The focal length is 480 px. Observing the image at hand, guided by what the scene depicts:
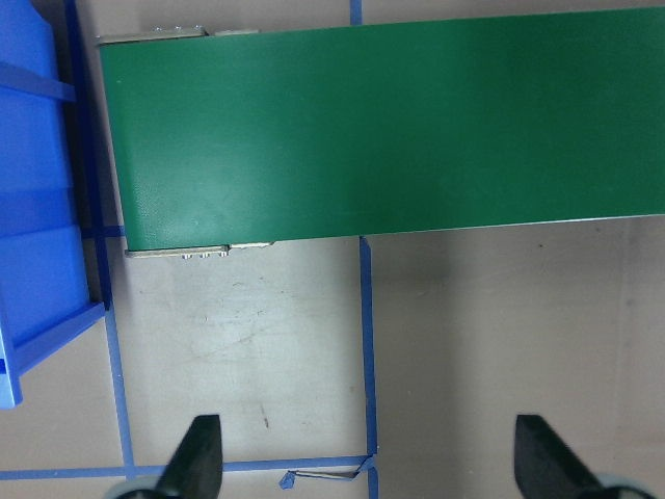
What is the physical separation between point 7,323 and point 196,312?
0.160 metres

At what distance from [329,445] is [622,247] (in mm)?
332

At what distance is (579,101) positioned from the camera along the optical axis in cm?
35.2

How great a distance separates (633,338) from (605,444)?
11.1 cm

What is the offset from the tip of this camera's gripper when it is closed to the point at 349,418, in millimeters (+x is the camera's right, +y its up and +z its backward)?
(2, -104, -306)

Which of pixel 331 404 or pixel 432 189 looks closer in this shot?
pixel 432 189

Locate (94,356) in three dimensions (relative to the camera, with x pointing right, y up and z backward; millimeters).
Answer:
(-227, -98, -454)

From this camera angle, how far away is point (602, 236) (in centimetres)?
43.9

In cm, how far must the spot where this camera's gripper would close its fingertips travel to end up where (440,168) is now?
24.0

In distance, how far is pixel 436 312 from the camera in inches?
17.71

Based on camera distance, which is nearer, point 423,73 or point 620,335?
point 423,73

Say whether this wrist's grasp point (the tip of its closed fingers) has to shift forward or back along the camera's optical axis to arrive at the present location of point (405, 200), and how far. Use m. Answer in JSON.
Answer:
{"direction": "forward", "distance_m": 0.200}

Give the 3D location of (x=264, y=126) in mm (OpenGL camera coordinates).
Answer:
(-52, 92, -353)

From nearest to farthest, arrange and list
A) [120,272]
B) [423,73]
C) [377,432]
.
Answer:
[423,73]
[120,272]
[377,432]

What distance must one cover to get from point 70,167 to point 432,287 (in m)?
0.338

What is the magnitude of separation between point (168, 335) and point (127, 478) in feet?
0.512

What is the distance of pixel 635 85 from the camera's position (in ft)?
1.148

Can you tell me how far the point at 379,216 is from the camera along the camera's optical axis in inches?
14.25

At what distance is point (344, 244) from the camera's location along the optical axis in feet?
1.438

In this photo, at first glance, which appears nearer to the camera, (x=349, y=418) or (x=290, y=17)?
(x=290, y=17)

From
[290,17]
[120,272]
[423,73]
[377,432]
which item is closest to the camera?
[423,73]

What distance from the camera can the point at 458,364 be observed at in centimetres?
45.9

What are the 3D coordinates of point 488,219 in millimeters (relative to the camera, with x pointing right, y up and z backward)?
(116, 24, -363)

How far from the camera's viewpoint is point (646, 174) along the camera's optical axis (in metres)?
0.358

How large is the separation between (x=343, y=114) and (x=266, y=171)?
0.229ft

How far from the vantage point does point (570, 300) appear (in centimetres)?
44.9

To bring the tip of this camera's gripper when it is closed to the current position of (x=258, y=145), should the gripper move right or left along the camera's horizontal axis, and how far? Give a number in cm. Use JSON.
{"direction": "left", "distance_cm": 6.9}
